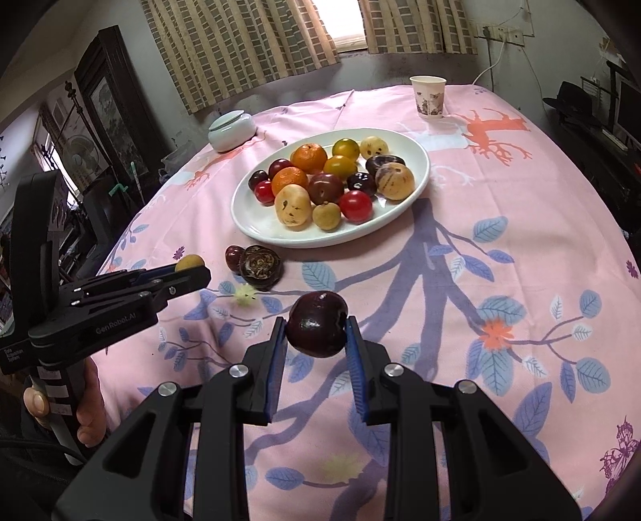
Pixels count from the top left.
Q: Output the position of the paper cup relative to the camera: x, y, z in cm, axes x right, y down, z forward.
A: [20.7, -32.4, 33.9]
